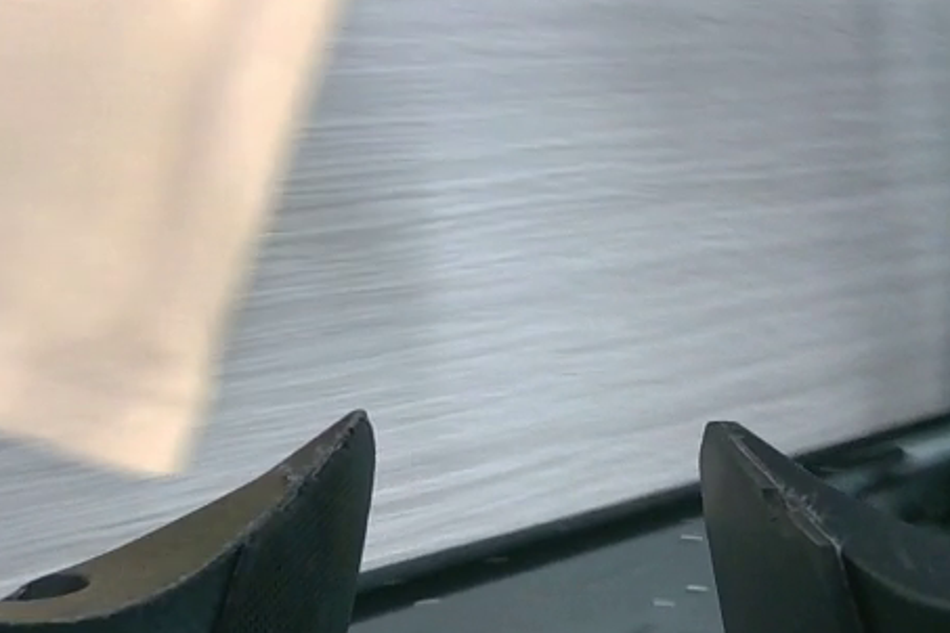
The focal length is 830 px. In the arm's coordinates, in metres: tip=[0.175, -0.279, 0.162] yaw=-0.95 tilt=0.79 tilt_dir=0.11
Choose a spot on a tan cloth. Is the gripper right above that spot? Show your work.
Tan cloth: at (110, 1)
Spot straight below the gripper: (354, 313)
Error right in the picture ≈ -0.065 m
Error up in the picture ≈ 0.095 m
Picture right, in the arm's axes = (cos(yaw), sin(yaw)) = (cos(-0.95), sin(-0.95)) = (0.582, -0.813)
Picture up, in the arm's axes = (-sin(yaw), cos(yaw)) = (0.813, 0.582)
Move = error right · picture right + error up · picture up = -0.065 · (0.582, -0.813) + 0.095 · (0.813, 0.582) = (0.039, 0.108) m
Goal = tip + move = (0.175, -0.279) + (0.039, 0.108) = (0.214, -0.171) m
Length of the move = √(0.039² + 0.108²) = 0.115 m
Lined up (within 0.02 m)? 0.115 ≥ 0.02, so no
